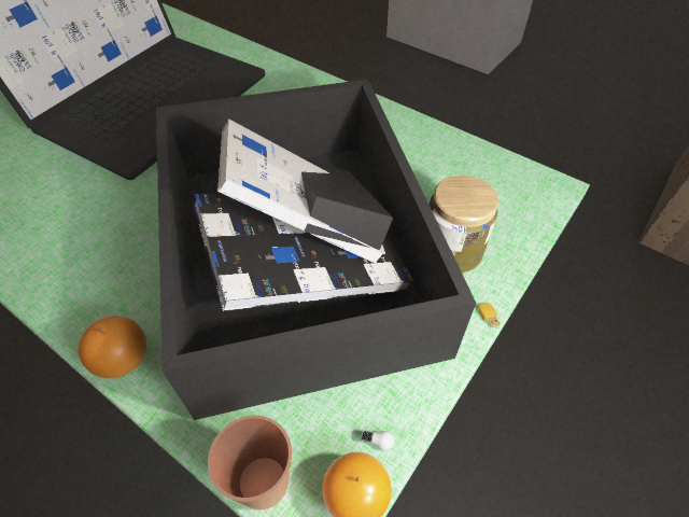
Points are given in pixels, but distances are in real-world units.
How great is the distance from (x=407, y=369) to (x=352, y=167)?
34.8 centimetres

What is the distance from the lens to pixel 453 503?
4.209 ft

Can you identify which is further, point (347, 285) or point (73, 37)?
point (73, 37)

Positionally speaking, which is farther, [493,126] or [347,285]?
[493,126]

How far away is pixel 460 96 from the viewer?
238.8 centimetres

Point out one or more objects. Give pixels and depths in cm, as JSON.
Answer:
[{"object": "laptop", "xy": [95, 71], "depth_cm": 89.4}, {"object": "bulb", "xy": [379, 438], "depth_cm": 50.8}, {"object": "USB stick", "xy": [489, 315], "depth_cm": 60.8}, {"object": "cup", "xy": [251, 461], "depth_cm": 50.6}]

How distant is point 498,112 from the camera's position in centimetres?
230.9

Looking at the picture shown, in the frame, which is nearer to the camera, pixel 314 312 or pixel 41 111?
pixel 314 312

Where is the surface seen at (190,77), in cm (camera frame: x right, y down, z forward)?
(-28.4, -33.4, 92.1)

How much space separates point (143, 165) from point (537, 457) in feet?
4.033

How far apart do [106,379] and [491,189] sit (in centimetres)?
50.2

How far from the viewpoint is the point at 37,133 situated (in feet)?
2.720

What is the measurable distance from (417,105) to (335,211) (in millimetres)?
1963

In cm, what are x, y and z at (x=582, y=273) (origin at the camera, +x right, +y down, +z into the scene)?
(83.9, 5.1, 173.7)

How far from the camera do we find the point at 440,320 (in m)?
0.498

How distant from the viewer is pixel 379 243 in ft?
1.861

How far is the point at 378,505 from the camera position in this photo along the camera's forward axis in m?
0.441

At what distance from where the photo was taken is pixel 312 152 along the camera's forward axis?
2.598 ft
